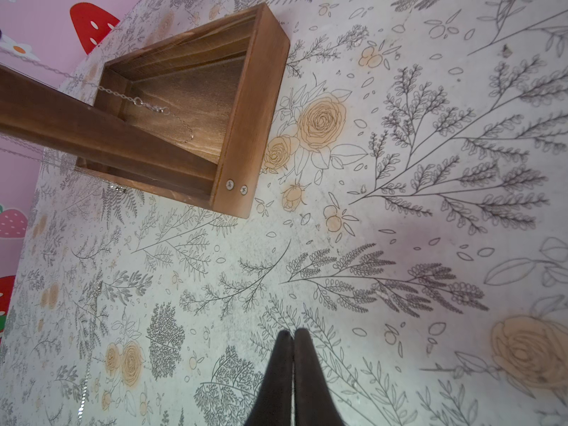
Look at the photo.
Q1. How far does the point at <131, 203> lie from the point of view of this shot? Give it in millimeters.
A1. around 314 mm

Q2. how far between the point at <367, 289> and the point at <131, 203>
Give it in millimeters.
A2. around 306 mm

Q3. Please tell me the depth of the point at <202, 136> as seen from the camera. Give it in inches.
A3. around 10.0 in

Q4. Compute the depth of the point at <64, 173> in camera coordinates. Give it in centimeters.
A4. around 48.3 cm

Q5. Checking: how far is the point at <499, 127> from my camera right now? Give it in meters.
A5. around 0.119 m

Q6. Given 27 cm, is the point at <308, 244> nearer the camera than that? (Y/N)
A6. Y

